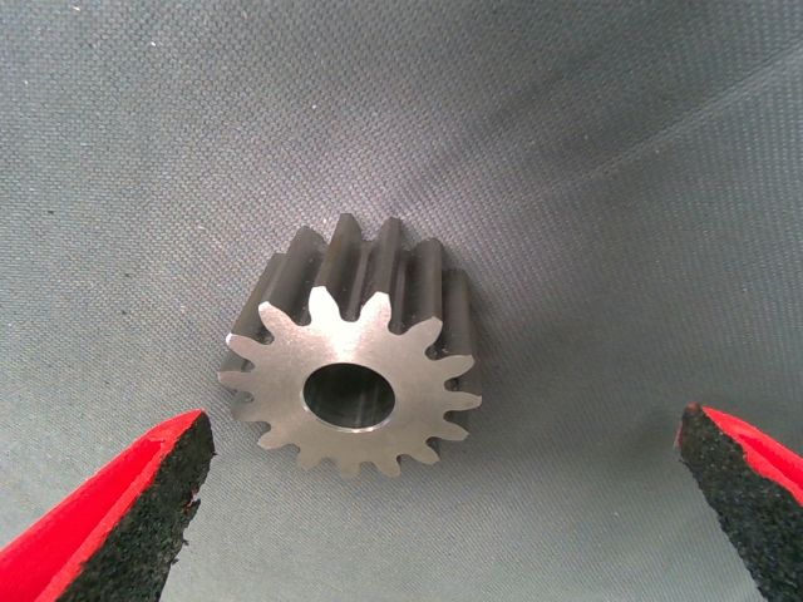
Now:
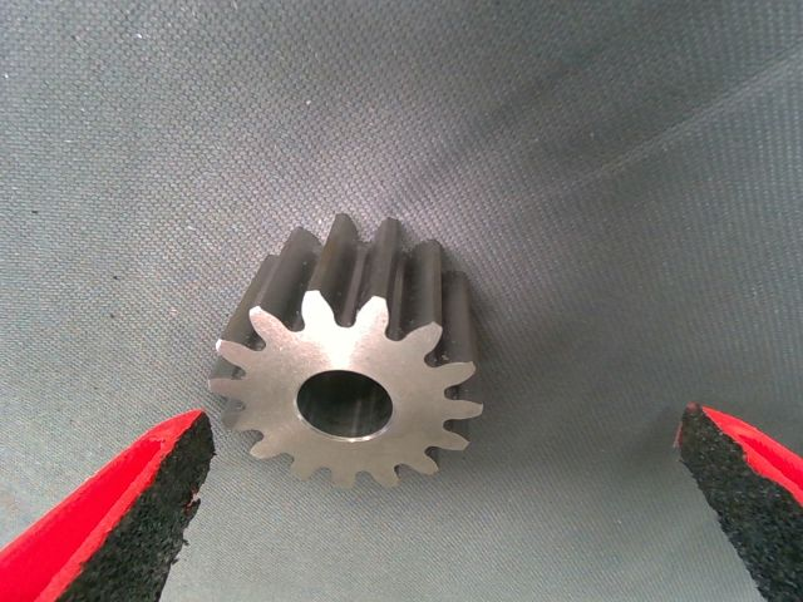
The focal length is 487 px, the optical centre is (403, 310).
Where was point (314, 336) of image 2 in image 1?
[320, 330]
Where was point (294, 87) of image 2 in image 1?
[300, 92]
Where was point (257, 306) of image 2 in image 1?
[266, 302]
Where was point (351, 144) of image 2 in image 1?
[355, 147]
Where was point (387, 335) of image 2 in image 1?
[389, 329]
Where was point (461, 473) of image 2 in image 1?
[461, 466]
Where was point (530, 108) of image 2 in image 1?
[526, 112]
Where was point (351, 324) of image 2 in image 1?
[356, 318]
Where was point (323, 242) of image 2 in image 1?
[328, 241]
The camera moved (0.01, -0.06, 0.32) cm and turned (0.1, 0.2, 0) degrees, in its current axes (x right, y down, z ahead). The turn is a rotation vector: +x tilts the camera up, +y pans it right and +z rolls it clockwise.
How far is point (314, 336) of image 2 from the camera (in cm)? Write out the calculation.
In image 1: (320, 330)
Lens distortion: small
Without the rotation = (320, 330) rotated by (-0.1, -0.2, 0) degrees = (318, 331)
Disparity in y = 331 − 336 = -5 px, too small to triangulate
Depth ≈ 6.6 cm
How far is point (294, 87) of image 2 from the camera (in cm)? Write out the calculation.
In image 1: (300, 92)
Lens distortion: small
Without the rotation = (300, 92) rotated by (-0.1, -0.2, 0) degrees = (298, 93)
Disparity in y = 93 − 87 = 6 px, too small to triangulate
Depth ≈ 7.0 cm
